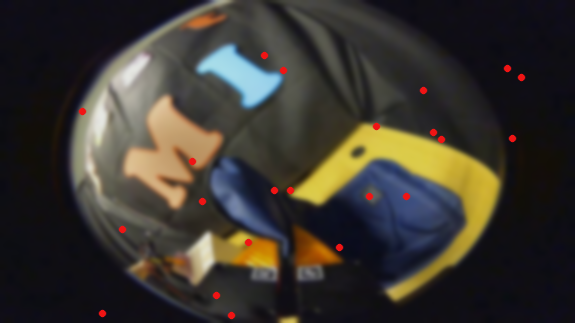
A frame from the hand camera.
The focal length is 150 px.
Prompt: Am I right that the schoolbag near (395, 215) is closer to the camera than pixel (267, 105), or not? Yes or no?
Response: yes

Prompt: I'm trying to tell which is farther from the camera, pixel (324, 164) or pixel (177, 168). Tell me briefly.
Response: Pixel (324, 164) is further.

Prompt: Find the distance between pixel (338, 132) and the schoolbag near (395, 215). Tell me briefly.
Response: Just about 405 millimeters.

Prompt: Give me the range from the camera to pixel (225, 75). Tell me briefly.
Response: Maybe 345 millimeters.

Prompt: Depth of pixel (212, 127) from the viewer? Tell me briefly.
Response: Close to 385 millimeters.

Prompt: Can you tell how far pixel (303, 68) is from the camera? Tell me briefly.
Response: Its depth is about 387 millimeters.

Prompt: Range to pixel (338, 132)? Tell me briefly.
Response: That's 519 millimeters.

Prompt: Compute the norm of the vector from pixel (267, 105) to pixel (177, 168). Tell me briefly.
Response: The distance is about 374 millimeters.

